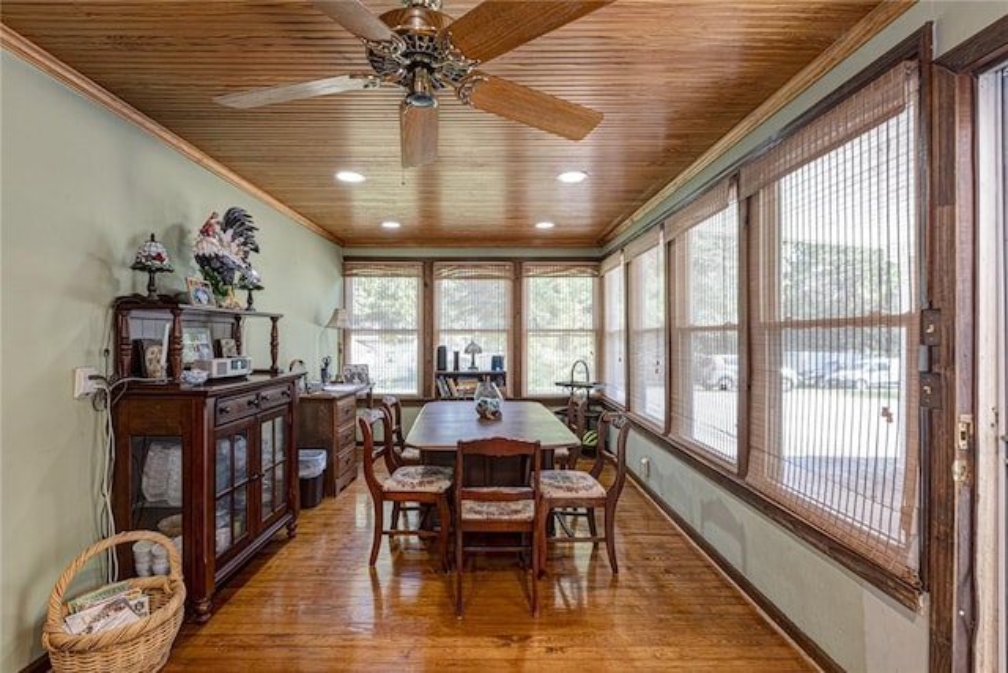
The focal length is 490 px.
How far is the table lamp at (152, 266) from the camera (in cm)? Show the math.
Edge pixels: (151, 232), (151, 298)
Physical span: about 30.9 cm
Span in the image = 298 - 232 = 66 px
Distance = focal length * physical span / span in the image = 490 * 30.9 / 66 = 229.4 cm
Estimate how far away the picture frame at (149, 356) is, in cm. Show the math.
Edge pixels: (147, 339), (147, 377)
Physical span: about 18.5 cm
Span in the image = 377 - 339 = 38 px
Distance = focal length * physical span / span in the image = 490 * 18.5 / 38 = 238.6 cm
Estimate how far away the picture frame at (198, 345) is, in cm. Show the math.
Edge pixels: (193, 326), (193, 363)
Physical span: about 20.9 cm
Span in the image = 363 - 326 = 37 px
Distance = focal length * physical span / span in the image = 490 * 20.9 / 37 = 276.8 cm
